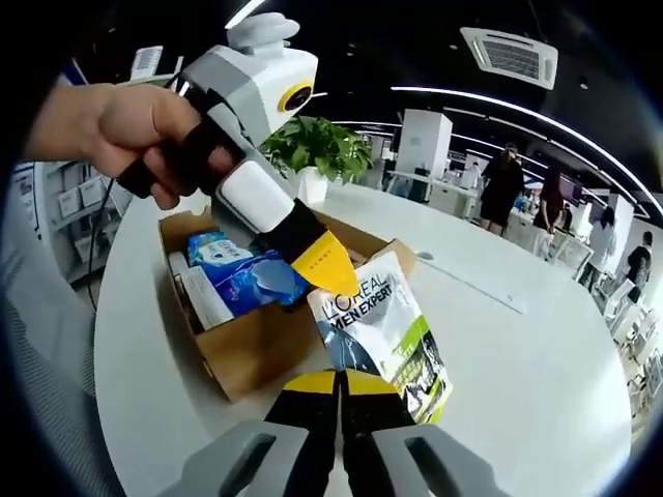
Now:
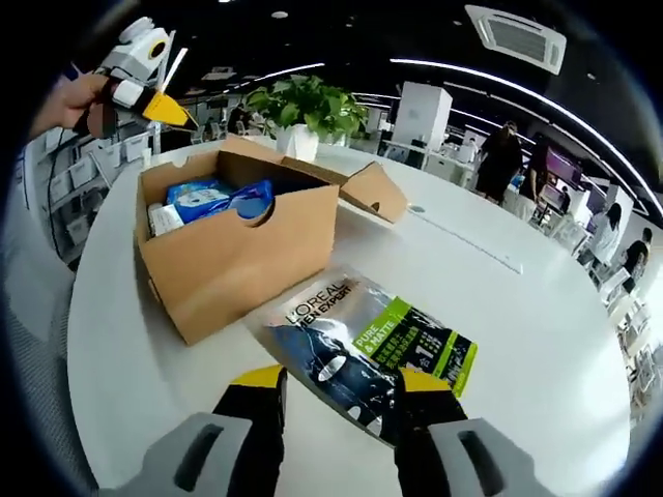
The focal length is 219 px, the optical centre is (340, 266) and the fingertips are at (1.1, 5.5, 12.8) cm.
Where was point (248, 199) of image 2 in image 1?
[270, 260]
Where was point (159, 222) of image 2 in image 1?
[191, 288]
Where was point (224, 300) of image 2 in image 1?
[264, 367]
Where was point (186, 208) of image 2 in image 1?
[212, 267]
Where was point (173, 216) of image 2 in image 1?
[205, 284]
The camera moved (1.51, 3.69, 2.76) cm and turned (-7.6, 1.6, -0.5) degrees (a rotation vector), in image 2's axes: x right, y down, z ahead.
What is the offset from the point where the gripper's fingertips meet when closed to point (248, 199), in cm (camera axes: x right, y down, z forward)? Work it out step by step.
Same point in image 1: (270, 260)
Lens distortion: too large to triangulate
Depth ≈ 19.6 cm
Right of the camera ≈ -9.1 cm
Down from the camera ≈ -6.7 cm
From the fingertips = (right, down, depth) − fingertips = (-9.1, -6.7, 19.6) − (1.1, 5.5, 12.8) = (-10.2, -12.2, 6.8) cm
Between the fingers? no
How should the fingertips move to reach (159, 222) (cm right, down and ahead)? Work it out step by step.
Same point in image 1: (191, 288)
Lens distortion: too large to triangulate
Depth ≈ 14.3 cm
Right of the camera ≈ -16.2 cm
Down from the camera ≈ -4.0 cm
From the fingertips = (right, down, depth) − fingertips = (-16.2, -4.0, 14.3) − (1.1, 5.5, 12.8) = (-17.3, -9.5, 1.5) cm
Between the fingers? no
